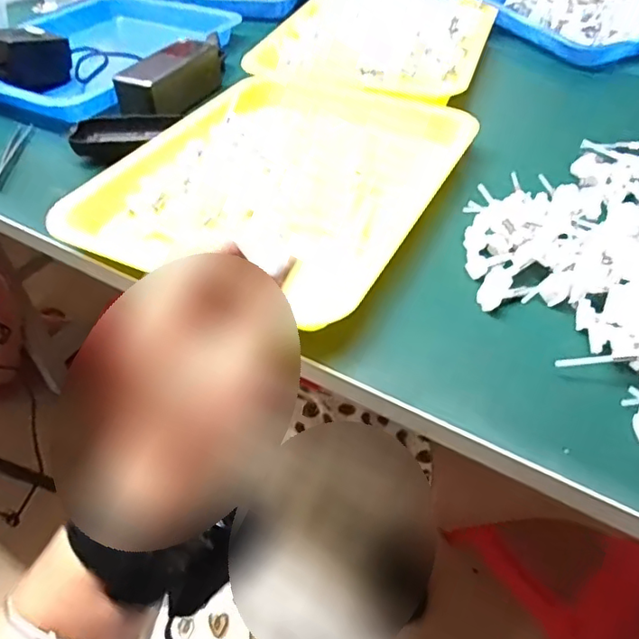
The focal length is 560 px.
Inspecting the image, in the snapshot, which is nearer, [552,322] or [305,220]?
[552,322]

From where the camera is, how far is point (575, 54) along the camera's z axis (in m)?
0.710

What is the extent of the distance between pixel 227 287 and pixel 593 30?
2.326 feet

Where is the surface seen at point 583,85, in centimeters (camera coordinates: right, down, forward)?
(31.8, -28.2, 67.1)

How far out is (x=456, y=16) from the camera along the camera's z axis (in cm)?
73.1

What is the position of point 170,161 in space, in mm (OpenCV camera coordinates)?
(-134, -143, 501)

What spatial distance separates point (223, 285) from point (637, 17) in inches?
29.54

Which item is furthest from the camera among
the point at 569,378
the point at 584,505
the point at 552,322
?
the point at 552,322

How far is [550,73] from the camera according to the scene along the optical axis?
687mm

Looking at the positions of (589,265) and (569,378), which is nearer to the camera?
(569,378)

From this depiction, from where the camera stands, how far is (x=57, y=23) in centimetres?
79.6

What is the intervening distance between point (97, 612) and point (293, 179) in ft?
1.158

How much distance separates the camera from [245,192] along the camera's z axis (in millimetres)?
472

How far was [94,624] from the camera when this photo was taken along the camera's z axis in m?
0.238

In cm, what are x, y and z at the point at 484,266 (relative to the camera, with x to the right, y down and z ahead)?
(12.1, -3.9, 40.9)

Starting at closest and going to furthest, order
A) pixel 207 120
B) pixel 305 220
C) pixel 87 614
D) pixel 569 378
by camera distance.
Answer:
pixel 87 614 → pixel 569 378 → pixel 305 220 → pixel 207 120

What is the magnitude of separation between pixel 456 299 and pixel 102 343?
247 mm

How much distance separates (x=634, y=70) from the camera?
26.80 inches

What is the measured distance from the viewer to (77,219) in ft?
1.458

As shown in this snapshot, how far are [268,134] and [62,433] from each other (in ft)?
1.194

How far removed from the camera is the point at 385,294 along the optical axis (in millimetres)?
385

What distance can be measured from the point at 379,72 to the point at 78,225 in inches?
14.79

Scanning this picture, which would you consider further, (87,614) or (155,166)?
(155,166)
